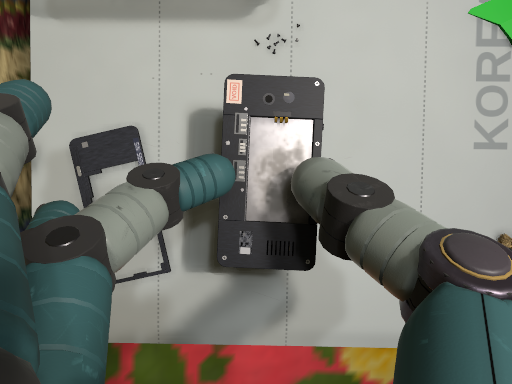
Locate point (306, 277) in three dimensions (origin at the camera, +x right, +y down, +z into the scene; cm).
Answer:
(3.9, 6.6, 27.1)

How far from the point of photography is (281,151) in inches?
8.55

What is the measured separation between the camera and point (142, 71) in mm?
268

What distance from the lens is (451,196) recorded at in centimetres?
26.6

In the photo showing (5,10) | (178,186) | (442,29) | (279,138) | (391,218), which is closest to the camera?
(391,218)

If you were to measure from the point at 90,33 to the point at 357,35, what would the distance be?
0.663 feet

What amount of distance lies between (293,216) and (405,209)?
0.259ft

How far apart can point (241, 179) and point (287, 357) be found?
0.407 m

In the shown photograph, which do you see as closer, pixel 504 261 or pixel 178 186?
pixel 504 261

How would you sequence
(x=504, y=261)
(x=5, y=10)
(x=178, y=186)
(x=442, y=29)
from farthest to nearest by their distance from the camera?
(x=5, y=10)
(x=442, y=29)
(x=178, y=186)
(x=504, y=261)

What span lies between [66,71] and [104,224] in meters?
0.188

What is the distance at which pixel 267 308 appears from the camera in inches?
10.72

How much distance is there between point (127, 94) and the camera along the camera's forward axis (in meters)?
0.269

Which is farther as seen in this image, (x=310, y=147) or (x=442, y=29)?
(x=442, y=29)

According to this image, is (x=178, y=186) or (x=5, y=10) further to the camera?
(x=5, y=10)

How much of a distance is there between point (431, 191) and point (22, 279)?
264 millimetres

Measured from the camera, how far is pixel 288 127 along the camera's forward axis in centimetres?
21.7

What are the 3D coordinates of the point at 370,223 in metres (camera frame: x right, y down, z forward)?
(0.048, 0.013, 0.148)

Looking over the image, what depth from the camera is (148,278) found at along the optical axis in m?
0.274

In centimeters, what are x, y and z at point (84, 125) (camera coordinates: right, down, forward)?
(-13.2, -5.1, 27.1)

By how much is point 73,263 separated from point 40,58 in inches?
8.74

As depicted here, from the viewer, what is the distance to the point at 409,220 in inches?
5.62

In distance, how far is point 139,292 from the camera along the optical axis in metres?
0.274
